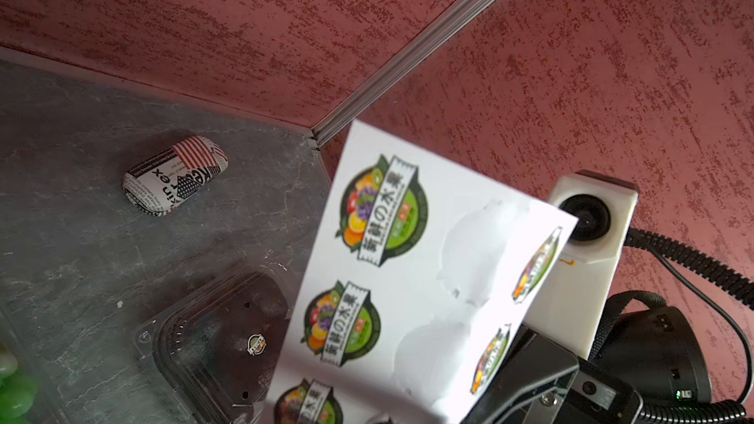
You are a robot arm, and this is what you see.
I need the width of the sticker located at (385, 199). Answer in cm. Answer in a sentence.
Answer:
Side to side, the width of the sticker located at (385, 199) is about 2.2 cm.
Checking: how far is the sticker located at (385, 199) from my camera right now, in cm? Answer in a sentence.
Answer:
The depth of the sticker located at (385, 199) is 7.7 cm.
